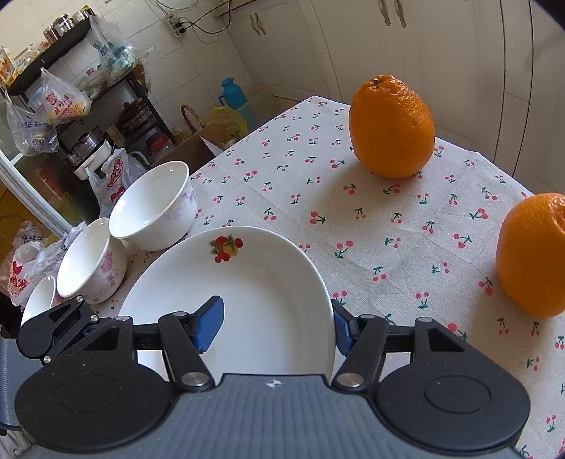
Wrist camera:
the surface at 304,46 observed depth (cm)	98.2
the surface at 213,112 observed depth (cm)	113.6
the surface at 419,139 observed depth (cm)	17.7
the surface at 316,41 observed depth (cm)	90.0
